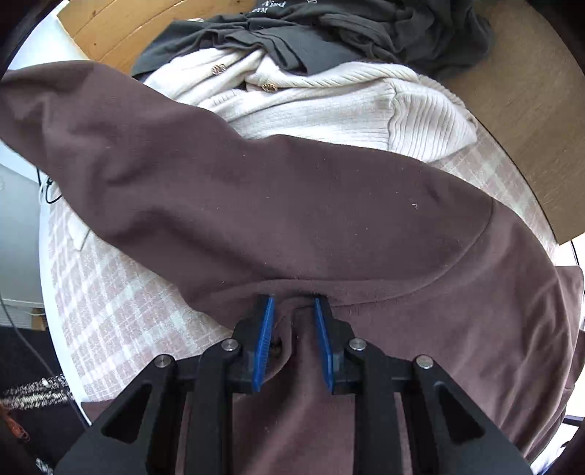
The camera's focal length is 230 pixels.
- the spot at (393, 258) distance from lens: 116 mm
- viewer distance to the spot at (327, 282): 114 mm
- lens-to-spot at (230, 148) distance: 117 mm
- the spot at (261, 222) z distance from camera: 117 mm
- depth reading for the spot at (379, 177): 118 mm
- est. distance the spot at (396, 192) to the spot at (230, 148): 99 mm
